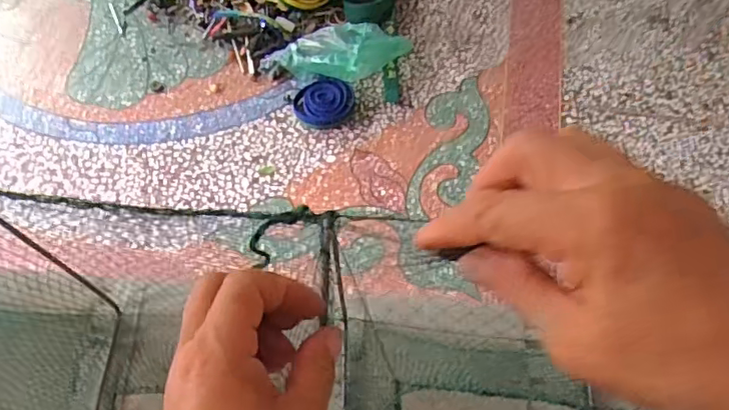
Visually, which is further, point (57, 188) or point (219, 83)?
point (219, 83)

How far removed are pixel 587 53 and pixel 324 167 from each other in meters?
0.78

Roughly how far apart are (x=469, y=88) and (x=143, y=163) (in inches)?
33.63

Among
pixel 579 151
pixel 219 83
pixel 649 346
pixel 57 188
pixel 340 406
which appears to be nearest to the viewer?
pixel 649 346

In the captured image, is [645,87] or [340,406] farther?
[645,87]

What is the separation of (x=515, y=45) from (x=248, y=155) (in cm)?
78.8

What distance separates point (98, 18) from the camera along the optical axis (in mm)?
1641

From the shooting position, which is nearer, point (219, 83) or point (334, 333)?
point (334, 333)

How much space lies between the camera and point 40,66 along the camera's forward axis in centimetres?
156.5

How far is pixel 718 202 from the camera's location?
4.481 ft

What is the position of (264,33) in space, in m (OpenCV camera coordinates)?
(-0.271, -0.467, 1.553)

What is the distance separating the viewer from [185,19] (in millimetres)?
1617

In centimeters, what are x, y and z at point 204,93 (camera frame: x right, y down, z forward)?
(-42.5, -29.7, 151.8)

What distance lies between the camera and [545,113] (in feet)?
4.82

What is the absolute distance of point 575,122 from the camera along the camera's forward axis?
4.815 ft

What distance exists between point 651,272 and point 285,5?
151.7cm

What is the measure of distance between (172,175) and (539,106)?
0.95 m

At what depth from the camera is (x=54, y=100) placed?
1507 millimetres

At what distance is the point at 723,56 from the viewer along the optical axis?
1536 millimetres

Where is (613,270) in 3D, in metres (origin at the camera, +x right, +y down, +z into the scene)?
(0.076, 0.020, 0.175)

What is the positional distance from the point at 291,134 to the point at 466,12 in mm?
632

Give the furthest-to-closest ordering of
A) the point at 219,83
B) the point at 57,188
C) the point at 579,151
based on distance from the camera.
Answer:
the point at 219,83 > the point at 57,188 > the point at 579,151

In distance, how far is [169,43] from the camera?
62.66 inches
